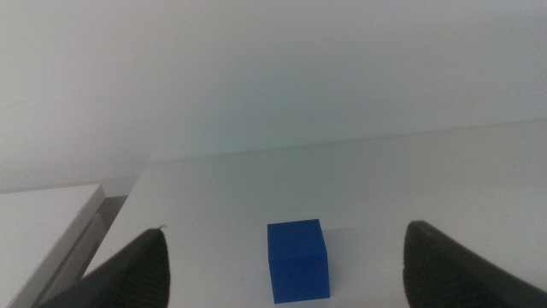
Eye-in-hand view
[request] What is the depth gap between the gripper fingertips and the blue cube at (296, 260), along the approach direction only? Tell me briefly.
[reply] 16.3 cm in the pointing direction.
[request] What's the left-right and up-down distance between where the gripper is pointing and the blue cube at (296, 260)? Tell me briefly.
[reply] That's 1.5 cm right and 12.8 cm down.
